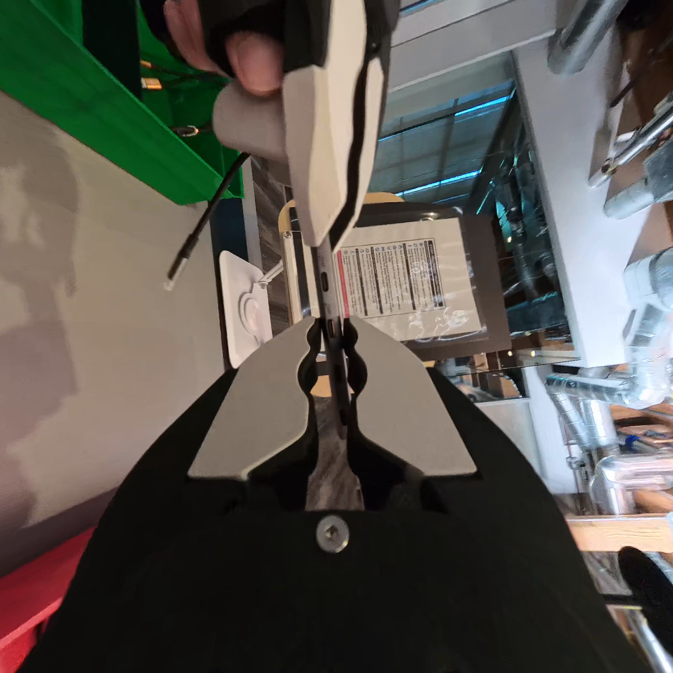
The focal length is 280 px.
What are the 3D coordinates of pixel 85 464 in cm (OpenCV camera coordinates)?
(-22.9, 11.6, 25.7)

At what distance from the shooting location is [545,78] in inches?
98.45

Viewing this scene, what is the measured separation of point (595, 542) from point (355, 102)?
3.416 metres

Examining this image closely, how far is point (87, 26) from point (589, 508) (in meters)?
4.983

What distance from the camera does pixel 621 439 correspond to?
2.921 metres

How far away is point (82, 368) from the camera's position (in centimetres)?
26.6

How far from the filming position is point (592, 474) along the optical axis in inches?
117.17

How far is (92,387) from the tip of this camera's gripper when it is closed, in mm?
272

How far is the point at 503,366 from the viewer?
12.533ft

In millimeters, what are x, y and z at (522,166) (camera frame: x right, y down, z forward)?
(2190, -2003, 3331)

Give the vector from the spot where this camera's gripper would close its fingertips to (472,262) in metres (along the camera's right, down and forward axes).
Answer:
(0.269, -0.140, 0.412)

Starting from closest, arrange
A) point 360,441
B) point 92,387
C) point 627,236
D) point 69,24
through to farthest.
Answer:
point 360,441, point 92,387, point 69,24, point 627,236

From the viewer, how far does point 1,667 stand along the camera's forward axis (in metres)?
0.188

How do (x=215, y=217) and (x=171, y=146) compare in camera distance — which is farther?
(x=215, y=217)

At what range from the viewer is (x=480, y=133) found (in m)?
4.124

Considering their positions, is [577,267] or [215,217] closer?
[215,217]

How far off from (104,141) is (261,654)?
0.427 meters

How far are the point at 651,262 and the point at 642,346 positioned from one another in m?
0.610

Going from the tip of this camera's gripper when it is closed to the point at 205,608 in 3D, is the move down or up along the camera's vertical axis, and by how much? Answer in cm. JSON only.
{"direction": "down", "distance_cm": 4.7}

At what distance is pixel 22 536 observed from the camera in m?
0.210

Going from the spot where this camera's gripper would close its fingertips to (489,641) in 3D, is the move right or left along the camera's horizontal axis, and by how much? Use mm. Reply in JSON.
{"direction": "right", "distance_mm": 22}

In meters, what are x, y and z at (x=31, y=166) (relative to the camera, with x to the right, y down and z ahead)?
(-0.272, -0.152, 0.252)

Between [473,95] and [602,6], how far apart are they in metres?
1.656

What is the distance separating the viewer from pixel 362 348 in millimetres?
105

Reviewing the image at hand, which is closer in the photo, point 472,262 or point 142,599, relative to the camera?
point 142,599

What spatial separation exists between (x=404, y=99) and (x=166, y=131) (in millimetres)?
3607

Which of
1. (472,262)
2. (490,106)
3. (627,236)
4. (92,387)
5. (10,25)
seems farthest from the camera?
(490,106)
